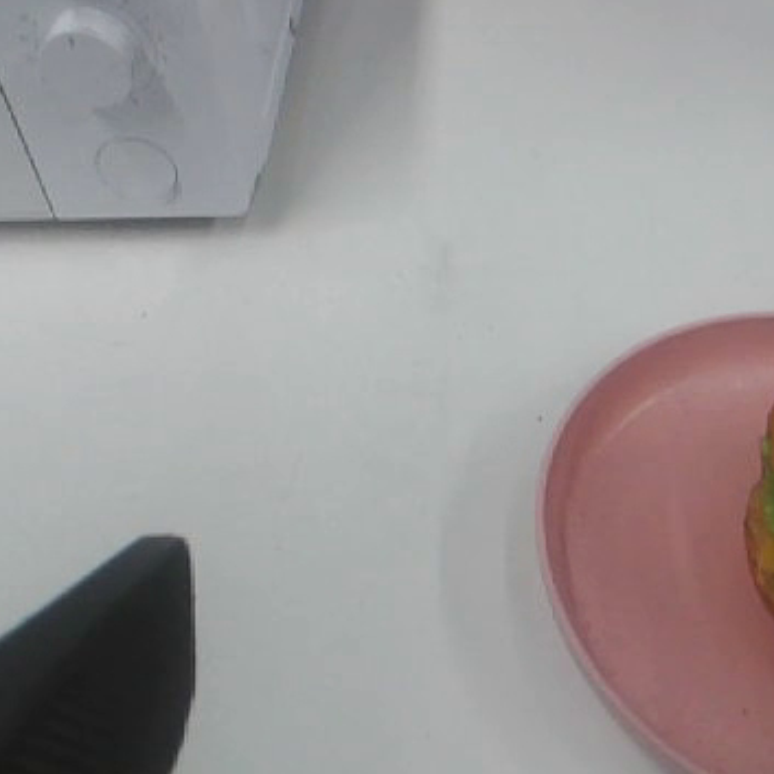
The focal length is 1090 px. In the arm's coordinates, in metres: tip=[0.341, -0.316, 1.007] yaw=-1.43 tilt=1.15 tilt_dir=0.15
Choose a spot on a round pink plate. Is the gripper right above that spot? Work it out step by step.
Round pink plate: at (661, 551)
Spot straight below the gripper: below the picture
Error right in the picture ≈ 0.056 m
Error up in the picture ≈ 0.170 m
Picture right, in the arm's axes = (cos(yaw), sin(yaw)) = (cos(-1.43), sin(-1.43)) = (0.140, -0.990)
Picture up, in the arm's axes = (-sin(yaw), cos(yaw)) = (0.990, 0.140)
Move = error right × picture right + error up × picture up = 0.056 × (0.140, -0.990) + 0.170 × (0.990, 0.140) = (0.176, -0.032) m
New position = tip + move = (0.341, -0.316) + (0.176, -0.032) = (0.517, -0.348) m
Distance to move = √(0.176² + (-0.032)²) = 0.179 m
Lined up (within 0.02 m)? 0.179 ≥ 0.02, so no
